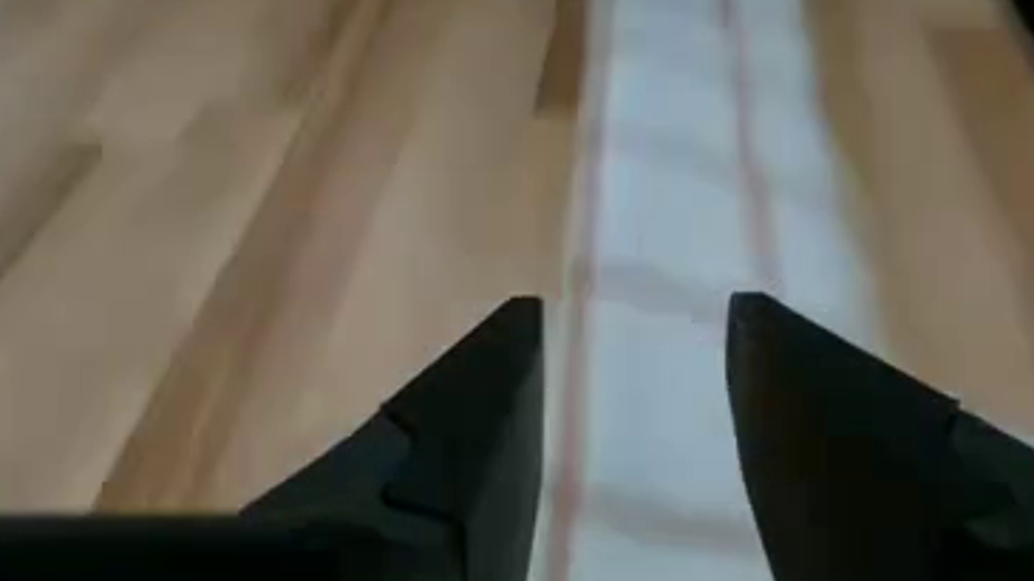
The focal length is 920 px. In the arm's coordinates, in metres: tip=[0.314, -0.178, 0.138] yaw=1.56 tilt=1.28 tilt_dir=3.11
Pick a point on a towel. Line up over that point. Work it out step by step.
Towel: pixel (655, 92)
Going straight down, the gripper lands: below the picture
Gap right in the picture ≈ 0.042 m
Gap up in the picture ≈ 0.285 m
Picture right, in the arm's axes = (cos(yaw), sin(yaw)) = (cos(1.56), sin(1.56)) = (0.011, 1.000)
Picture up, in the arm's axes = (-sin(yaw), cos(yaw)) = (-1.000, 0.011)
Move = gap right × picture right + gap up × picture up = 0.042 × (0.011, 1.000) + 0.285 × (-1.000, 0.011) = (-0.285, 0.045) m
Goal = tip + move = (0.314, -0.178) + (-0.285, 0.045) = (0.029, -0.133) m
Distance to move = √((-0.285)² + 0.045²) = 0.289 m
Lined up before the move (within 0.02 m)? 0.289 ≥ 0.02, so no
